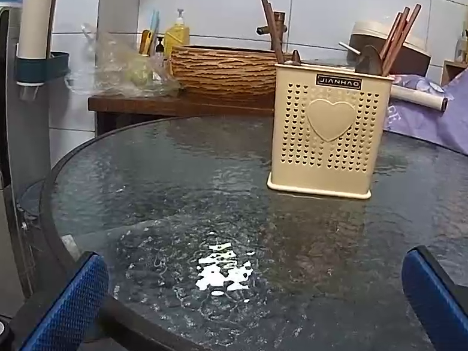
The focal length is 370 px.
Operator: More than 2 inches wide: is that true of the cream utensil holder? Answer yes or no.
Robot: Yes.
Operator: distance camera the cream utensil holder
Reply in plain English.
Robot: Roughly 17.1 inches from the viewpoint.
